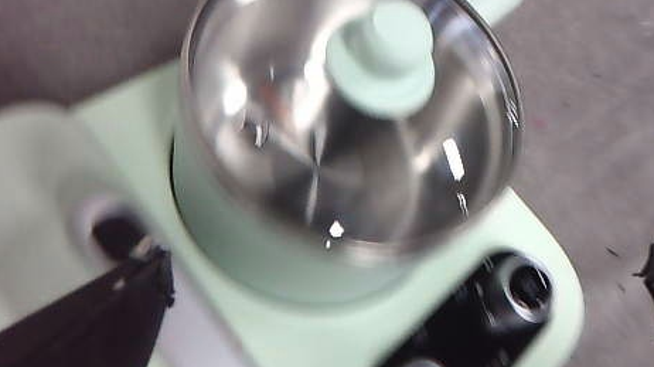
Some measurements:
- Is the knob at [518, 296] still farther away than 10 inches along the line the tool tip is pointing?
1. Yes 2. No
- 2
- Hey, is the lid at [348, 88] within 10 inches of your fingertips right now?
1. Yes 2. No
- 1
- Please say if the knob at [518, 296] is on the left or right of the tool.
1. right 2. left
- 1
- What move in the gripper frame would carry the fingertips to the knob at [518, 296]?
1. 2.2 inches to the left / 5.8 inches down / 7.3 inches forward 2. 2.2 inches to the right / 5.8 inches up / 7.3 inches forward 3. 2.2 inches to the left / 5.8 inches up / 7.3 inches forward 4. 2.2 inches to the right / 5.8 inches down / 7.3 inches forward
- 4
